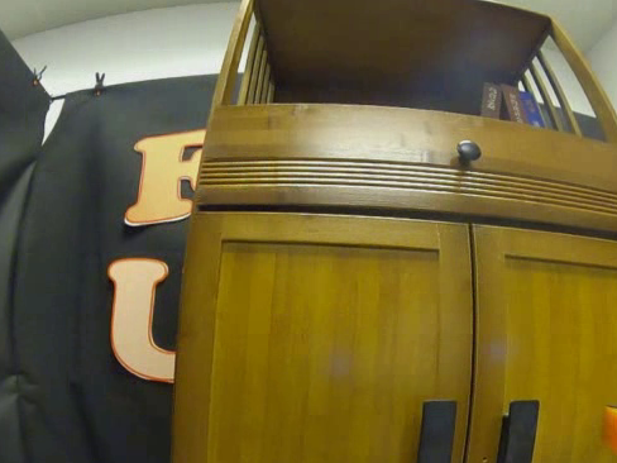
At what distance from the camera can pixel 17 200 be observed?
871 millimetres

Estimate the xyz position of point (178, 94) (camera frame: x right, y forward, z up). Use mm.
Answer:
(-376, 1126, 489)

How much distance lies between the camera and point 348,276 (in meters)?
0.38

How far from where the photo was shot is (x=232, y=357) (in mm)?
354

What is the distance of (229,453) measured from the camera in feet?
1.05

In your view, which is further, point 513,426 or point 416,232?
point 416,232

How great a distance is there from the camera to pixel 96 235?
954 millimetres

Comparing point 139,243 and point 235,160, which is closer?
point 235,160

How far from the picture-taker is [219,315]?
1.204 ft

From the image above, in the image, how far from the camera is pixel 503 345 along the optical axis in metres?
0.36

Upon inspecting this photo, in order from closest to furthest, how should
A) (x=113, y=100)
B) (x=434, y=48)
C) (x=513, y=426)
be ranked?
(x=513, y=426) → (x=434, y=48) → (x=113, y=100)

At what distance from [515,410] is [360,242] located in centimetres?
23.1

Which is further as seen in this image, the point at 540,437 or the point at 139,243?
the point at 139,243

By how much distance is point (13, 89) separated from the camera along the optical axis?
84.0 cm

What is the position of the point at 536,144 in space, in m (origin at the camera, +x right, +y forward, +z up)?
(0.280, 0.439, 0.136)

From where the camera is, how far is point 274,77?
0.94 metres

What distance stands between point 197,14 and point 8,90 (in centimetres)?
80.2

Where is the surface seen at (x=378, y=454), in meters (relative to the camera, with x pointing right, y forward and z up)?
(0.070, 0.321, -0.233)

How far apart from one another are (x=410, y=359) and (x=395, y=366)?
0.64 inches

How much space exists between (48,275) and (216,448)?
0.79m

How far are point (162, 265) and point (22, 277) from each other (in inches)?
14.62

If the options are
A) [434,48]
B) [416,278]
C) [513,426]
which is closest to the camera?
[513,426]

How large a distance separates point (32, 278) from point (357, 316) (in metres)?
0.86
